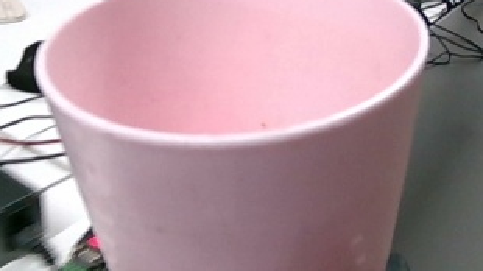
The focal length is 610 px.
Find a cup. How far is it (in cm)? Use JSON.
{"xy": [239, 170], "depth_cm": 8.5}
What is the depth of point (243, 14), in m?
0.145
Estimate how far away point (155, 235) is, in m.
0.095
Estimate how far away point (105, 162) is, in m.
0.090
